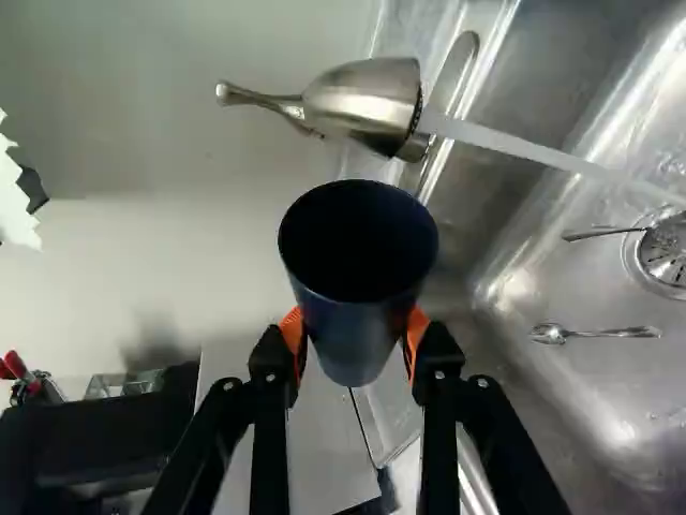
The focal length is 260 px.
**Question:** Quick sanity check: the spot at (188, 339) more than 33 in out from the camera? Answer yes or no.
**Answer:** No.

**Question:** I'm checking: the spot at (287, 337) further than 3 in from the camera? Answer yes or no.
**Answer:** Yes.

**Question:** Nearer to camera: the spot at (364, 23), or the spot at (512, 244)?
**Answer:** The spot at (364, 23).

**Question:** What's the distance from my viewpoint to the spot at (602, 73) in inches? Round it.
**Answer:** 12 in.

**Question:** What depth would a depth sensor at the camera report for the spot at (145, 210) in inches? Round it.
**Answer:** 17 in.

